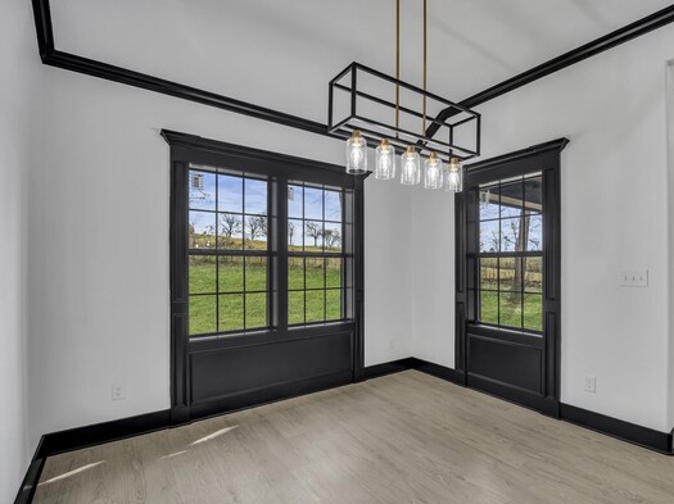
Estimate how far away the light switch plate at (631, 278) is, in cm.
268.8
